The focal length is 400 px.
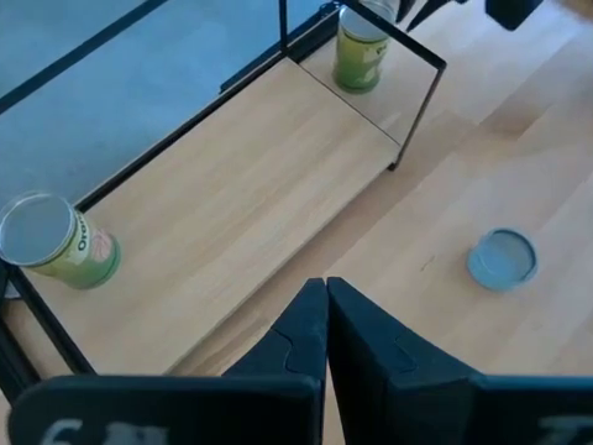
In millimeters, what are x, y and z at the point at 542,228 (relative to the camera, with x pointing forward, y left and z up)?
(488, -297, -7)

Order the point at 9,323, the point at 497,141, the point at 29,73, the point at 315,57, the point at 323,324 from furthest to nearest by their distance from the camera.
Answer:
the point at 29,73, the point at 315,57, the point at 497,141, the point at 9,323, the point at 323,324

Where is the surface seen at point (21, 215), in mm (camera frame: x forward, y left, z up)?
(338, 240, 6)

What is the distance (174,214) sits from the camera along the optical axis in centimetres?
44.1

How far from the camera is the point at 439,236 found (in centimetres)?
48.3

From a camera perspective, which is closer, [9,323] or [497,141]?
[9,323]

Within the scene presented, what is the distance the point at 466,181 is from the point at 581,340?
0.216 m

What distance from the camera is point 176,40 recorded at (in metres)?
1.709

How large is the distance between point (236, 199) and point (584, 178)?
438mm

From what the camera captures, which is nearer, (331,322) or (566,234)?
(331,322)

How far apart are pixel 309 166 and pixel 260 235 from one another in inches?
3.99

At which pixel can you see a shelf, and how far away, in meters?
[255,186], 0.455 meters

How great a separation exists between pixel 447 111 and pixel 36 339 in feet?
1.905

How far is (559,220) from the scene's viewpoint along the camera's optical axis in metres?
0.492

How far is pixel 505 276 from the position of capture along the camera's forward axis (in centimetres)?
44.2

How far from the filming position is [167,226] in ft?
1.430

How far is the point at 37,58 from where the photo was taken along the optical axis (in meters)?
1.676

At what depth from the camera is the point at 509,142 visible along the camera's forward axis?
1.748 ft
